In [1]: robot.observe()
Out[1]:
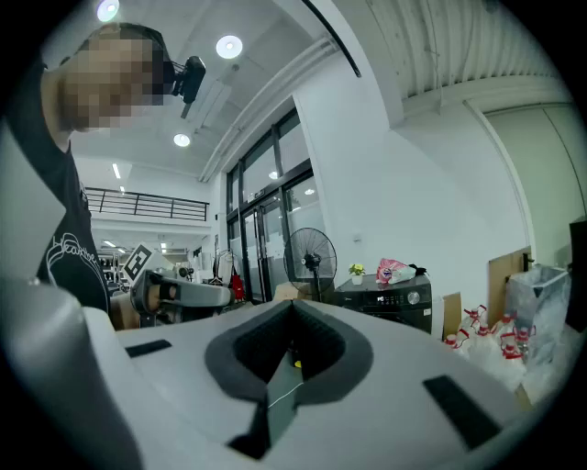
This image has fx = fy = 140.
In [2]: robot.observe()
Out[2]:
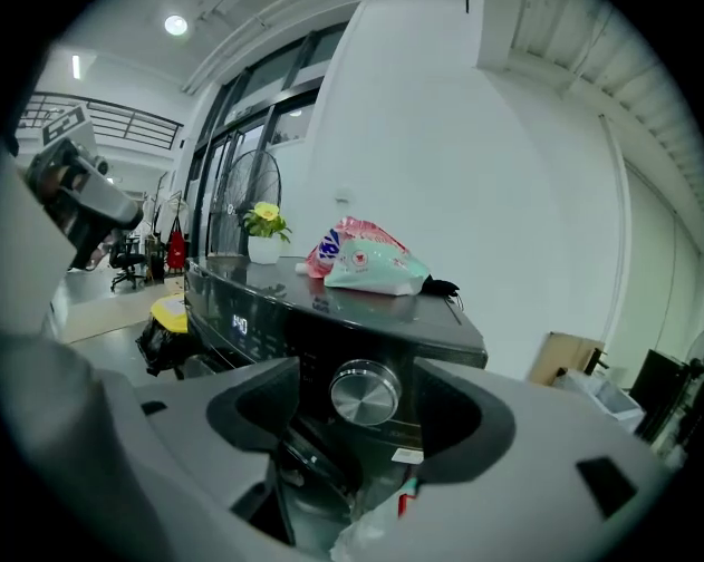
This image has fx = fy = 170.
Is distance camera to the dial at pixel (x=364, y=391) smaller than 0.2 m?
Yep.
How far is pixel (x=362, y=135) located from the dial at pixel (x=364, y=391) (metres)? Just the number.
1.23
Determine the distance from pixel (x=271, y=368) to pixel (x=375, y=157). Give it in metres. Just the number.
1.10
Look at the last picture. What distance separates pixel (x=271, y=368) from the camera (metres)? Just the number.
0.07
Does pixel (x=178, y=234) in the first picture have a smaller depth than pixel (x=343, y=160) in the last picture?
Nope.
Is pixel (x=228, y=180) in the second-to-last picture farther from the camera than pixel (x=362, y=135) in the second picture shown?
Yep.
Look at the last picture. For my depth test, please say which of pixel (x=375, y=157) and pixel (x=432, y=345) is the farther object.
pixel (x=375, y=157)
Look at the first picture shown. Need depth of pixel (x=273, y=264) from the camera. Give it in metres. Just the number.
2.84
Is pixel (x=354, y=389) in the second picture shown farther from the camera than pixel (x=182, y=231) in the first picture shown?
Nope.
